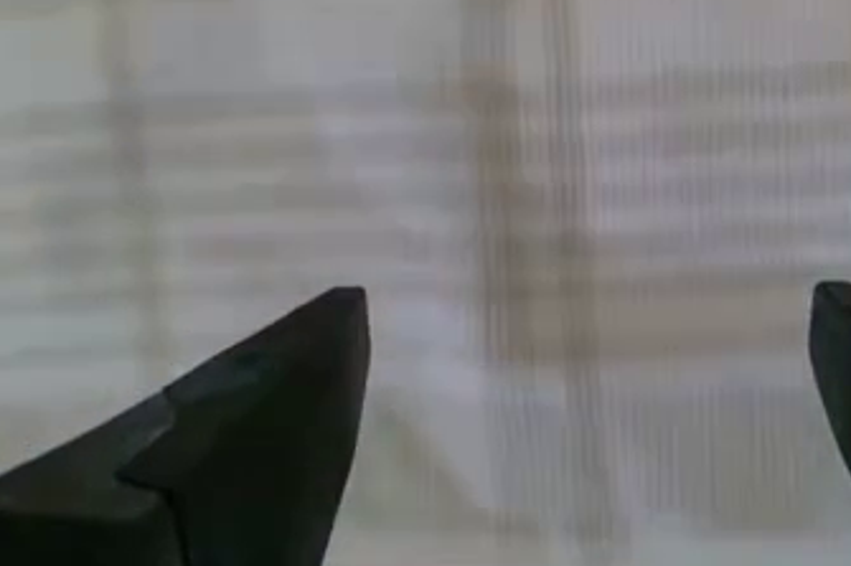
[request] Does the cloth @ (577, 39) lie closer than 0.024 meters to the tips of the claw? (yes/no)
[reply] No.
